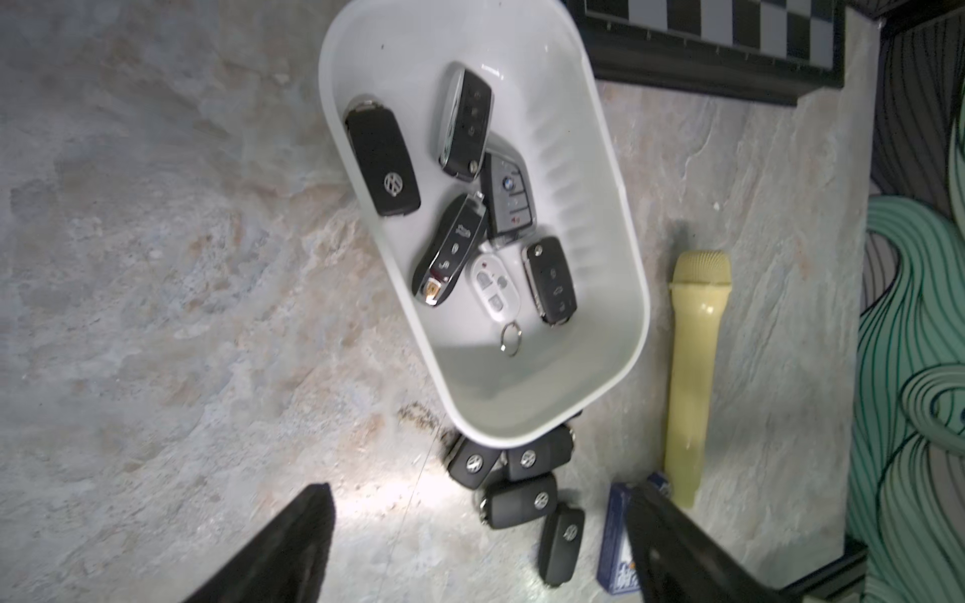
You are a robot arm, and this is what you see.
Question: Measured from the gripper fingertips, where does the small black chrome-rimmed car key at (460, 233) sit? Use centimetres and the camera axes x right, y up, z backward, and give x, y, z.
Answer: [-1.1, 9.7, -13.6]

